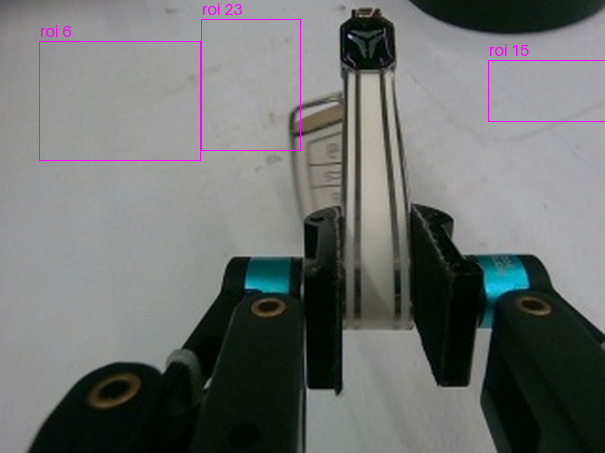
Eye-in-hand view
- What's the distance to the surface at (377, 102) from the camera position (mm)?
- About 96 mm.
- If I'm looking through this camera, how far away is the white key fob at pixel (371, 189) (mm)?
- About 88 mm.
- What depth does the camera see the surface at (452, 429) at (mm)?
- About 146 mm.
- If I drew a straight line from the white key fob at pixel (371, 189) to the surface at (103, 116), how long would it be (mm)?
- About 243 mm.
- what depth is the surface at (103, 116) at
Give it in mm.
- About 274 mm.
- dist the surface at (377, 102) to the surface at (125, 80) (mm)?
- About 251 mm.
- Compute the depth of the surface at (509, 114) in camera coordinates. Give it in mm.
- About 218 mm.
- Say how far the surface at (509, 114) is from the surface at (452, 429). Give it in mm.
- About 165 mm.
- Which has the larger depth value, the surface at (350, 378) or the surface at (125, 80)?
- The surface at (125, 80).
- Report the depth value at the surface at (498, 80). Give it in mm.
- About 233 mm.
